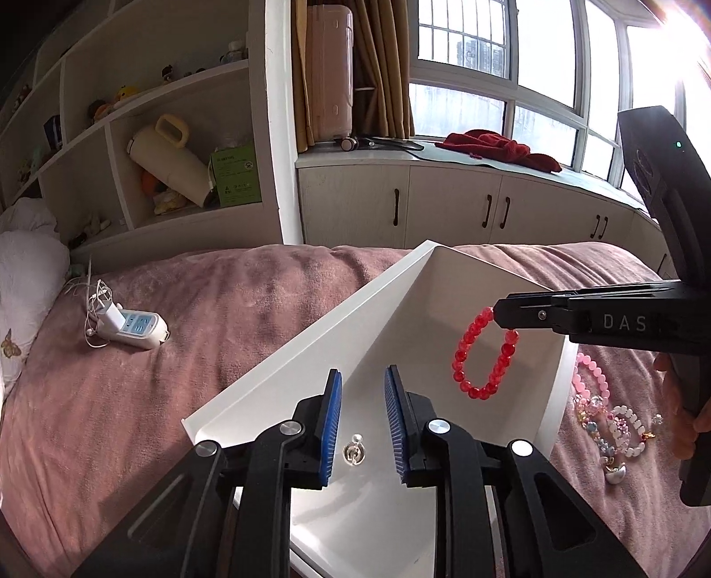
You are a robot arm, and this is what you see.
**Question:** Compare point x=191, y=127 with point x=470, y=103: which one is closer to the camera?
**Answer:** The closer one is point x=191, y=127.

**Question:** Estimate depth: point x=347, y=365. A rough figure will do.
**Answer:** I'd say 23 centimeters.

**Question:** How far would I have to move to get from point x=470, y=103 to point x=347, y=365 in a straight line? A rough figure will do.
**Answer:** My estimate is 160 centimeters.

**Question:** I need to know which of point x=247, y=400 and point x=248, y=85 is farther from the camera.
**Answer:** It's point x=248, y=85.

